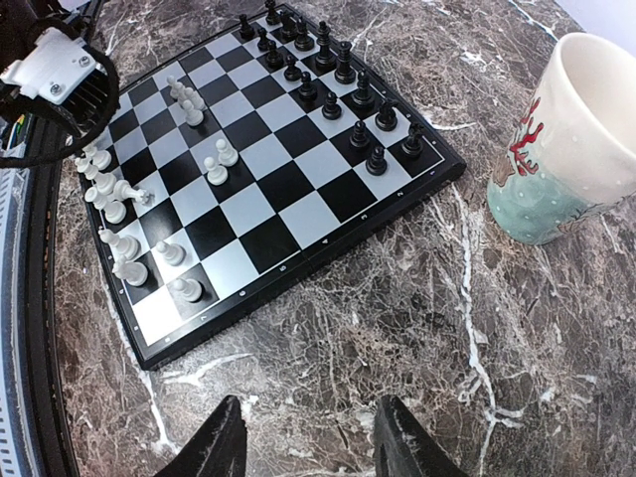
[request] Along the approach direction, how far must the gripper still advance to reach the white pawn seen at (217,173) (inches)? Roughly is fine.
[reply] 7 in.
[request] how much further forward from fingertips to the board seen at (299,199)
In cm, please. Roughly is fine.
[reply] 17 cm.
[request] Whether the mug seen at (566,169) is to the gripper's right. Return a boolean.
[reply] True
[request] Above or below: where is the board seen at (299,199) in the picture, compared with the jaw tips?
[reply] Above.
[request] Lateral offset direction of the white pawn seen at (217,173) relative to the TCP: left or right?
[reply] Left.
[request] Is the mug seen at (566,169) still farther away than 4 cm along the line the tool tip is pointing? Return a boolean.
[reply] True
